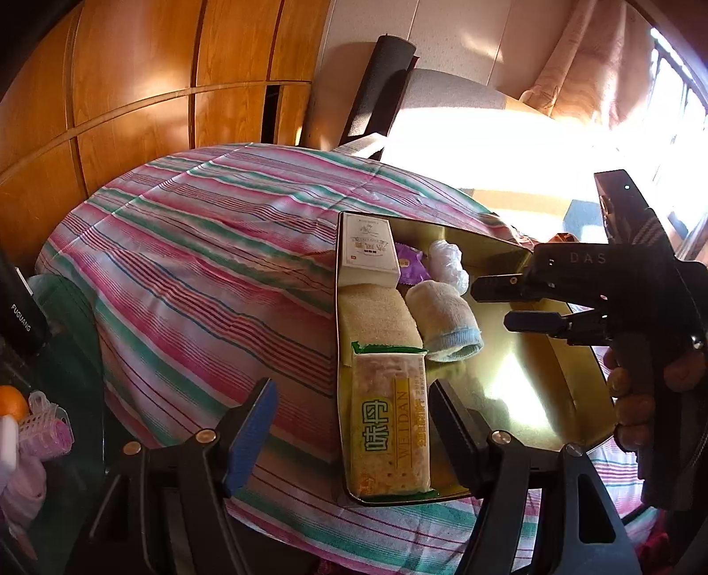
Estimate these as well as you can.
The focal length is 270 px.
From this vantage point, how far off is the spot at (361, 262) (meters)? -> About 0.23 m
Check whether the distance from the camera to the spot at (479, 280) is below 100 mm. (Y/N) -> N
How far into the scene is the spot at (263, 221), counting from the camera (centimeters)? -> About 33 cm
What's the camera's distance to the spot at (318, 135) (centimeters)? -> About 118 cm
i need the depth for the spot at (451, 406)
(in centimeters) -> About 9 cm
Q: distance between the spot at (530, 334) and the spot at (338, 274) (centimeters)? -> About 24 cm
